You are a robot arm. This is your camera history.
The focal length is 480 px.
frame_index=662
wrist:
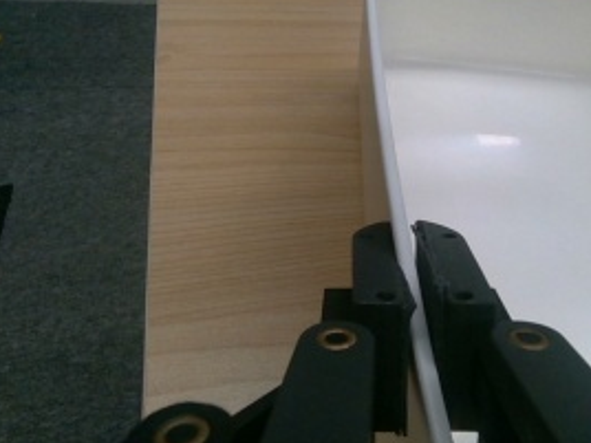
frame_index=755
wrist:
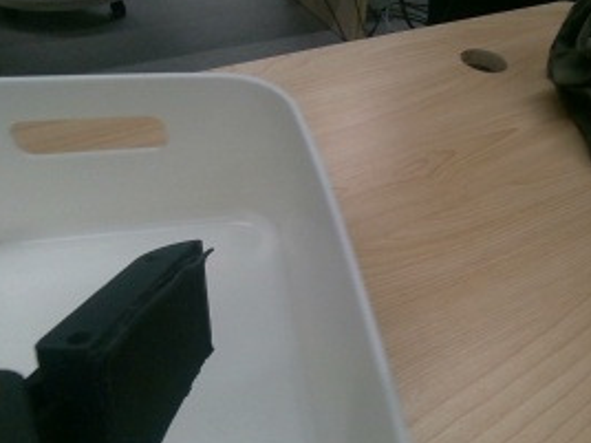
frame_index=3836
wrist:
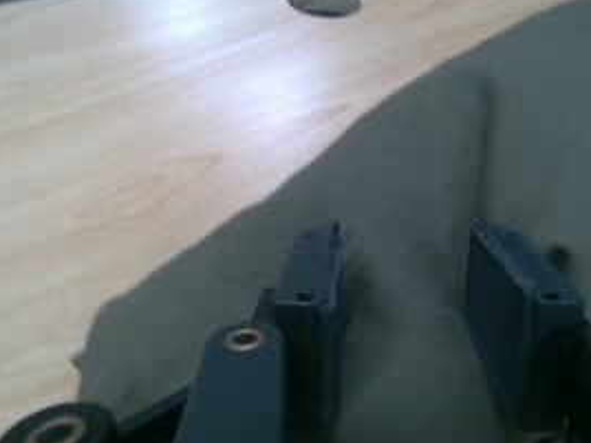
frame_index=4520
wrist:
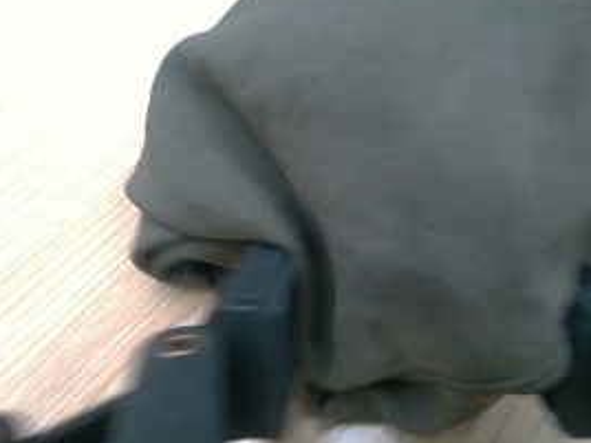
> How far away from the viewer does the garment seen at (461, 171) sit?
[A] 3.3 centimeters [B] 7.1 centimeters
B
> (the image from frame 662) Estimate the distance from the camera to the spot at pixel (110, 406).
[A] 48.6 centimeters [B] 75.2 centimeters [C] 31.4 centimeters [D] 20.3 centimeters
B
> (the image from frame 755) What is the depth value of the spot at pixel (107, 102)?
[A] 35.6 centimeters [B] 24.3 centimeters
B
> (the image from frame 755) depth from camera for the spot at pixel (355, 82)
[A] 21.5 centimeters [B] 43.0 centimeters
B
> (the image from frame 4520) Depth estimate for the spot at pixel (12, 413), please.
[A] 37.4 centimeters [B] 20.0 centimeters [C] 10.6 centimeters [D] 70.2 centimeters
C
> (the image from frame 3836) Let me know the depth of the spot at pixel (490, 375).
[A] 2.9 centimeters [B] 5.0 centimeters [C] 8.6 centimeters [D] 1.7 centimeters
C
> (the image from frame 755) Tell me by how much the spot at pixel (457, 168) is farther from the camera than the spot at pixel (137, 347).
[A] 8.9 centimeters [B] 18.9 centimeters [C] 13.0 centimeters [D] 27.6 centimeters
D
